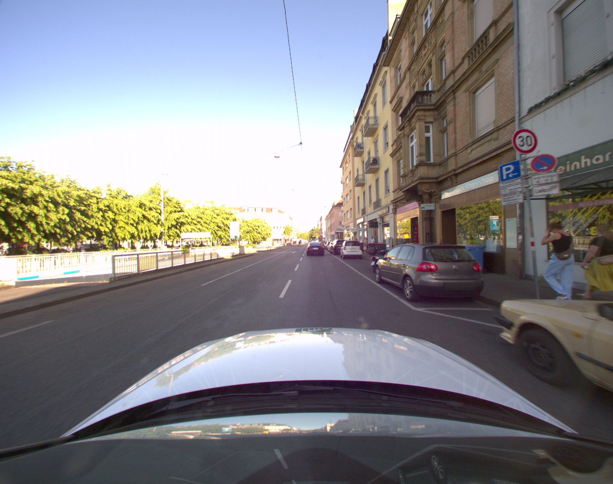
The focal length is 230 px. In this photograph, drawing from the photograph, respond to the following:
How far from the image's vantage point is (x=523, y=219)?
7.39 m

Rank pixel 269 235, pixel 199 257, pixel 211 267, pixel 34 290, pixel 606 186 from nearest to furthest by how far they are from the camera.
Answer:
pixel 606 186, pixel 34 290, pixel 211 267, pixel 199 257, pixel 269 235

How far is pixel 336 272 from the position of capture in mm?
10988

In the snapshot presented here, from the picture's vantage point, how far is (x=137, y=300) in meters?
6.39

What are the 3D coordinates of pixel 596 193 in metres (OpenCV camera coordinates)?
(8.02, -1.31, 6.44)

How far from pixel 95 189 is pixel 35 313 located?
885 inches

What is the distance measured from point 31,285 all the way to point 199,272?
6.51 m

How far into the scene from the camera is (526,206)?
288 inches

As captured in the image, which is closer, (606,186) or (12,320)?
(12,320)

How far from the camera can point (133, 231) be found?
23.4 metres

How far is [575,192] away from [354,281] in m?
6.43

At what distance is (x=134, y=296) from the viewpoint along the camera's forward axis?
22.9 feet

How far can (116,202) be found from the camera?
2267cm

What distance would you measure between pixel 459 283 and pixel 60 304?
10531mm

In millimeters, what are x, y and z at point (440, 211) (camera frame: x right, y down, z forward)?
(6797, -1512, 11974)

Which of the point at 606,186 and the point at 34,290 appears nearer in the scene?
the point at 606,186

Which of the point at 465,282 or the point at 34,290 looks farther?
the point at 34,290

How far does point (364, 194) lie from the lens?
98.0 feet

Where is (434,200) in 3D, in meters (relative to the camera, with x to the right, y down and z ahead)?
(6.84, -2.22, 12.73)

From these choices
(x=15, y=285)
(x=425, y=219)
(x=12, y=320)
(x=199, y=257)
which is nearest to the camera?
(x=12, y=320)

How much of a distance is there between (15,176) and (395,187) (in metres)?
27.4

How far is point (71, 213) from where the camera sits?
62.1ft

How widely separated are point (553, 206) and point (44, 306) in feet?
47.6
